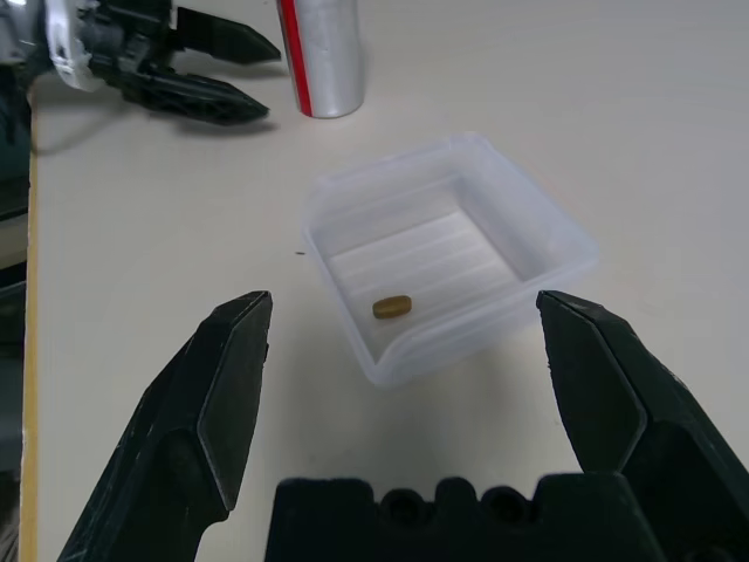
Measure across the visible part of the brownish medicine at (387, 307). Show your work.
Actual span ≈ 1.8 cm
Endpoints: (372, 311), (411, 303)
Span in pixels = √((411 − 372)² + (311 − 303)²) = 40 px
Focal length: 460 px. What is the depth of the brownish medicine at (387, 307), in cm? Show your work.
Depth = focal length × actual span ÷ span in pixels = 460 × 1.8 ÷ 40 = 20.7 cm
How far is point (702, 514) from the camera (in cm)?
6.8
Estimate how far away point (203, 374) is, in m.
0.084
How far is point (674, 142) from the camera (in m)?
0.284
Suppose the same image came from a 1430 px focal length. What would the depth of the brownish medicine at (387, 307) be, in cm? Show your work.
Depth = focal length × actual span ÷ span in pixels = 1430 × 1.8 ÷ 40 = 64.3 cm
